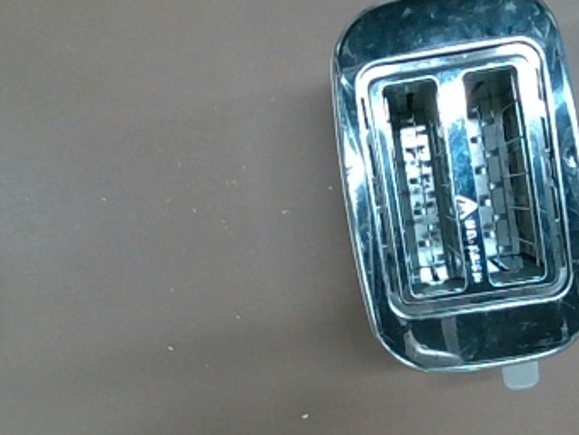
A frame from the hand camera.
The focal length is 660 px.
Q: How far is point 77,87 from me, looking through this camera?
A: Point 77,87 has a depth from the camera of 0.660 m.
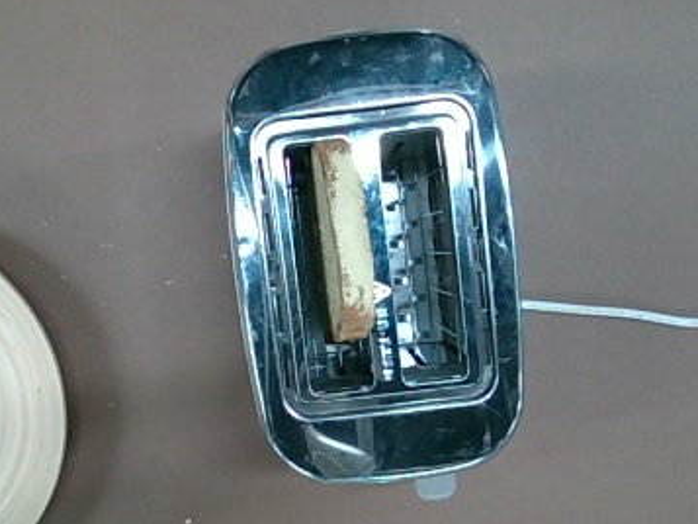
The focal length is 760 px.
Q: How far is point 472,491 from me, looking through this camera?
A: Point 472,491 has a depth from the camera of 0.607 m.
